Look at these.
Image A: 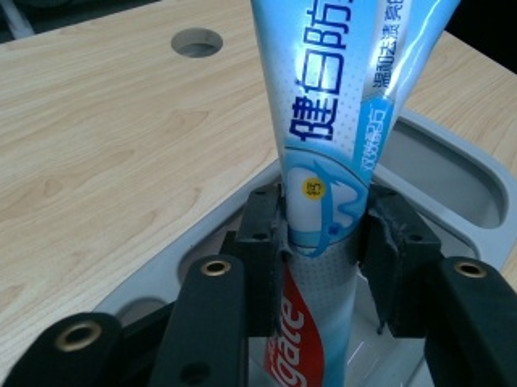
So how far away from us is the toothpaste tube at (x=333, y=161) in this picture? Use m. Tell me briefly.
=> Roughly 0.073 metres from the viewpoint.
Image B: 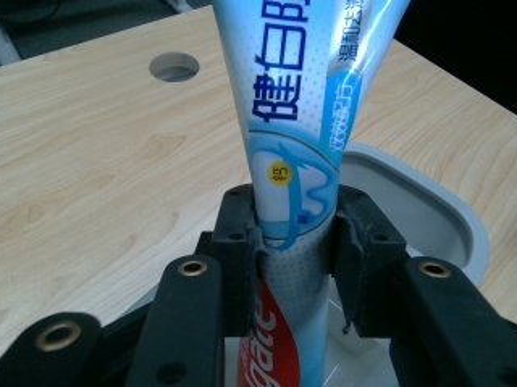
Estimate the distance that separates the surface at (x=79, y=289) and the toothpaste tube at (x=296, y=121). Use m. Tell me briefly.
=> 0.203 metres
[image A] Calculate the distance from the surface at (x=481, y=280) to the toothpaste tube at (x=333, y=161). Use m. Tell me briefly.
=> Roughly 0.037 metres.
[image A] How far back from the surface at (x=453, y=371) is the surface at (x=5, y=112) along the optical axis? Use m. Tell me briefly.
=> About 0.227 metres further away.
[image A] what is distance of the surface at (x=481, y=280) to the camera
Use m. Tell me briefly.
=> 0.063 metres from the camera.
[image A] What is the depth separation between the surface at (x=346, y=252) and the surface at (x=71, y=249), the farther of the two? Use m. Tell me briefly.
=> It's 0.142 metres farther away.
